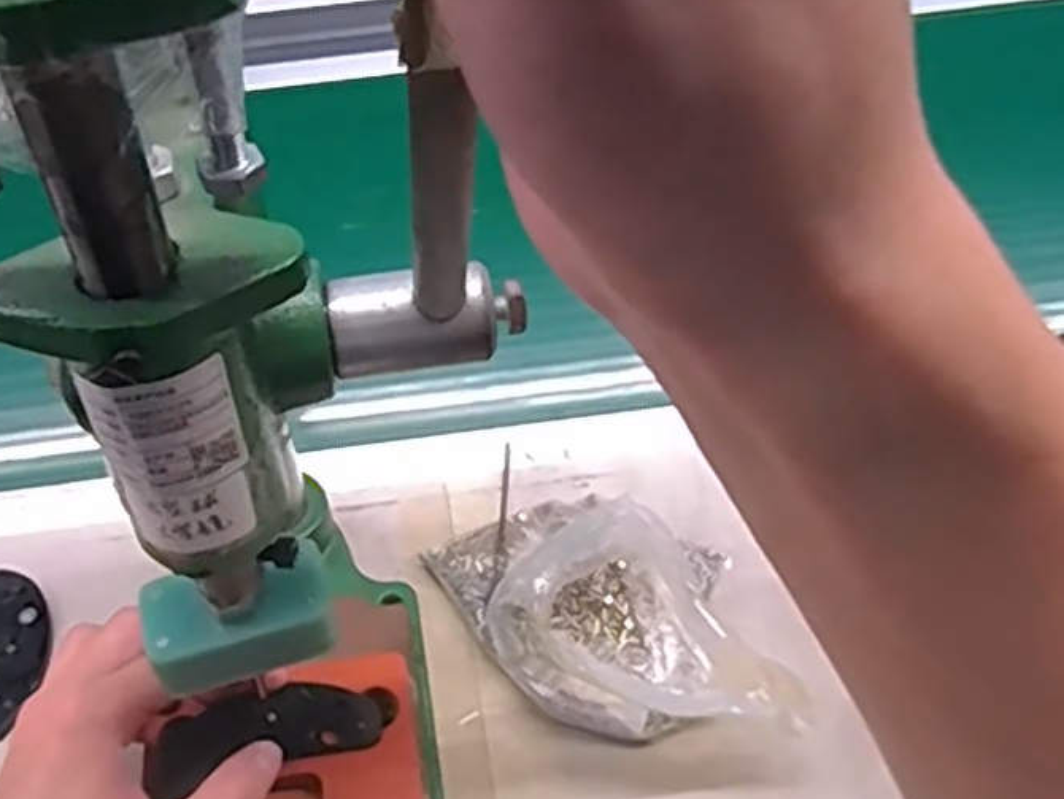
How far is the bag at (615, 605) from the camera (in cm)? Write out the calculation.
Edge pixels: (423, 556), (806, 717)
True size: about 18.2 cm
Apparent size = sqrt((806 - 423)^2 + (717 - 556)^2) = 415 px
Focal length: about 1030 px
Depth = focal length * true size / apparent size = 1030 * 18.2 / 415 = 45.2 cm
